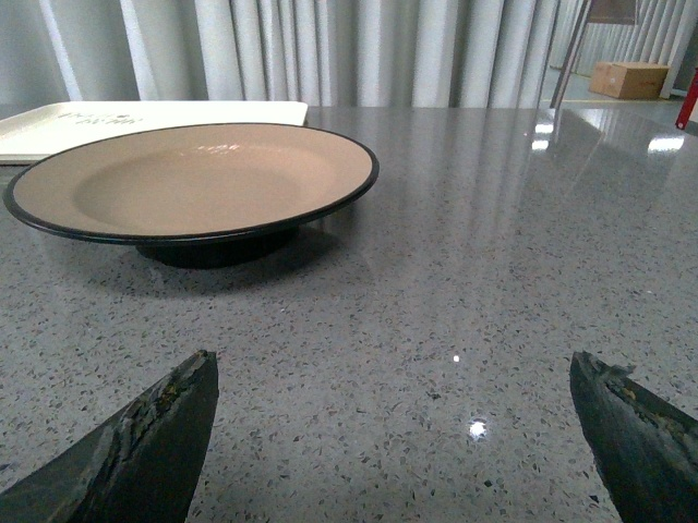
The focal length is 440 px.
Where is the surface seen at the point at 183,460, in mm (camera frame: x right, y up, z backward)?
(-33, -38, -85)

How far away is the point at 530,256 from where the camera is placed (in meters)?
0.274

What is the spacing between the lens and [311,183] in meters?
0.317

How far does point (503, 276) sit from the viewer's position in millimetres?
253

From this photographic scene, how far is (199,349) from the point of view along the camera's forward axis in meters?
0.195

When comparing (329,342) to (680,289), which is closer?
(329,342)

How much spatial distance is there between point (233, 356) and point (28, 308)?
4.73 inches

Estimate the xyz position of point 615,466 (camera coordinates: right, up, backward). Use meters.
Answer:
(0.052, -0.039, -0.084)

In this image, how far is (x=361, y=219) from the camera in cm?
32.0

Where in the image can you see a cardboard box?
(630, 78)

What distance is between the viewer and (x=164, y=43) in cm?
67.1

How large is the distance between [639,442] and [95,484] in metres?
0.091

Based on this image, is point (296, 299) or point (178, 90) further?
point (178, 90)

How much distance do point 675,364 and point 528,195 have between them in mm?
206

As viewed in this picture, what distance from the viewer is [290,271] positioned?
0.833ft

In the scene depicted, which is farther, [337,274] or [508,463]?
[337,274]

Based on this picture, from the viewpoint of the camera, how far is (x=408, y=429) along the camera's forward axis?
0.158 m

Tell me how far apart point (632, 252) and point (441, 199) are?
0.141 m
